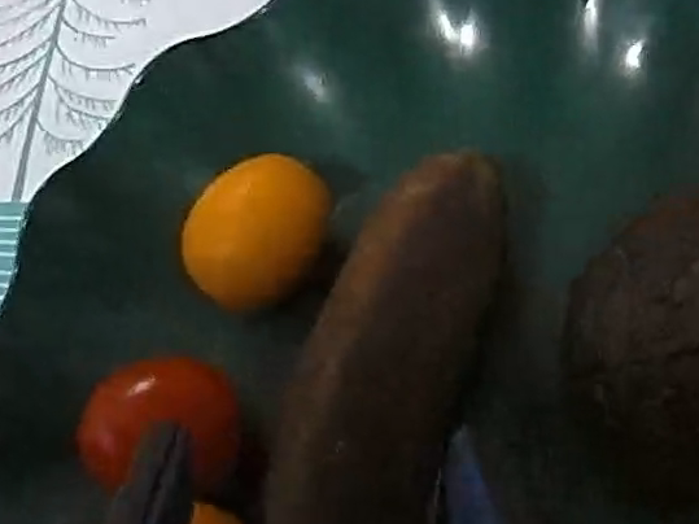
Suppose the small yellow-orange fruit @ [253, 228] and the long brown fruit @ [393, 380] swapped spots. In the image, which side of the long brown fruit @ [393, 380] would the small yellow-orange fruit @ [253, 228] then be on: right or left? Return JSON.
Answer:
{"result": "right"}
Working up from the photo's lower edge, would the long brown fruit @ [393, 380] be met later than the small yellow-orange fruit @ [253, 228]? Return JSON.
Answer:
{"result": "no"}
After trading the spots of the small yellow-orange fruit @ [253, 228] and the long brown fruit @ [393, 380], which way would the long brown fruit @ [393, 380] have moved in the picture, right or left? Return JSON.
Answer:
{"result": "left"}
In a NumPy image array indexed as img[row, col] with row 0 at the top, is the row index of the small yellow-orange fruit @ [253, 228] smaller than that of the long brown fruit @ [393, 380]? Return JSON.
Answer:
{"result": "yes"}
